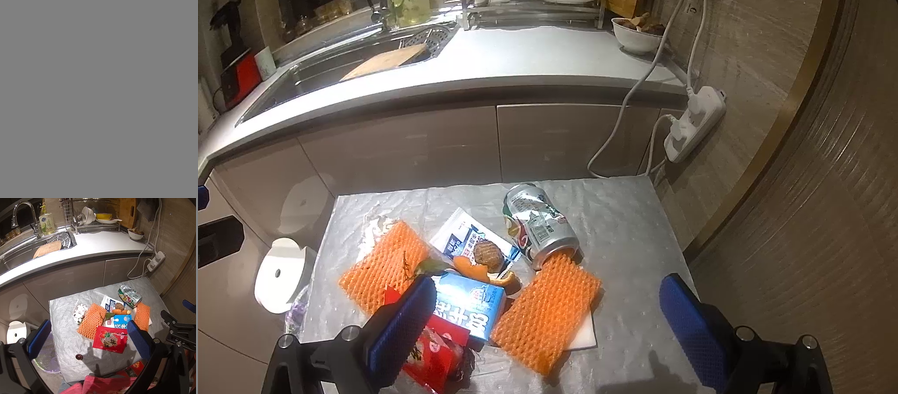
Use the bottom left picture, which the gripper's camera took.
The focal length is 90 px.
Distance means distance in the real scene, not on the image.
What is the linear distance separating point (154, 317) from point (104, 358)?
11.81 inches

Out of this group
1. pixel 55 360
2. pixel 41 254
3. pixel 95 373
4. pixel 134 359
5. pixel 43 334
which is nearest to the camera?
pixel 43 334

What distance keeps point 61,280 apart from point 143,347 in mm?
467

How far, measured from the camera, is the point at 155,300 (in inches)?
17.47

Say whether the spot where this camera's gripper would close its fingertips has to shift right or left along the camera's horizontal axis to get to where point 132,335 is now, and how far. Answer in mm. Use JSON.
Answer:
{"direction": "right", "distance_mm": 55}

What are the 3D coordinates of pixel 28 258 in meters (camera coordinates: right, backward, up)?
(-0.651, -0.641, 0.357)

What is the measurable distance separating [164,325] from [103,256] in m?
0.466

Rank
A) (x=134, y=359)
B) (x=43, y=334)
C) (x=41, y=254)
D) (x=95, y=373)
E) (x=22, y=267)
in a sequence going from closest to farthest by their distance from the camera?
(x=43, y=334), (x=95, y=373), (x=134, y=359), (x=22, y=267), (x=41, y=254)

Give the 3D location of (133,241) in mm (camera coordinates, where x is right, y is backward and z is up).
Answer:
(250, -514, 366)

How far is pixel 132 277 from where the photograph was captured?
2.080 feet

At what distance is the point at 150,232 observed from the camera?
366 millimetres

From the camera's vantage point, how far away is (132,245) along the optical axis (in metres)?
0.466

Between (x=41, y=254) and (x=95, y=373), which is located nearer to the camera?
(x=95, y=373)

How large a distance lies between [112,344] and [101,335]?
0.170 feet

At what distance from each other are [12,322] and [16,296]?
1.393 ft

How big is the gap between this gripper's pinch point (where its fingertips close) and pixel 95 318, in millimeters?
210

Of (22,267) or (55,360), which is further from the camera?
(55,360)

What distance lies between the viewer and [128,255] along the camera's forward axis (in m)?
0.469

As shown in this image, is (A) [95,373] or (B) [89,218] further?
(B) [89,218]

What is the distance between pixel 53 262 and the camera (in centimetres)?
34.8

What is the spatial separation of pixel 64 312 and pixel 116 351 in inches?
10.80

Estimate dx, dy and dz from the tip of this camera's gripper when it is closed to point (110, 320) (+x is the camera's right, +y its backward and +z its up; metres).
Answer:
(0.060, -0.208, -0.054)

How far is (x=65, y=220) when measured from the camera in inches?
23.17

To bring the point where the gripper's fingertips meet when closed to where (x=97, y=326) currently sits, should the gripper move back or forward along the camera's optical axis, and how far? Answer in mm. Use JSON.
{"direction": "forward", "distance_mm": 194}

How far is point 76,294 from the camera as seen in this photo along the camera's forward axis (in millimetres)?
443

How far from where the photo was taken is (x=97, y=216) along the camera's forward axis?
508 mm

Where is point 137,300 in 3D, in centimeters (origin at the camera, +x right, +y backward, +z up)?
(17.0, -37.2, -1.7)
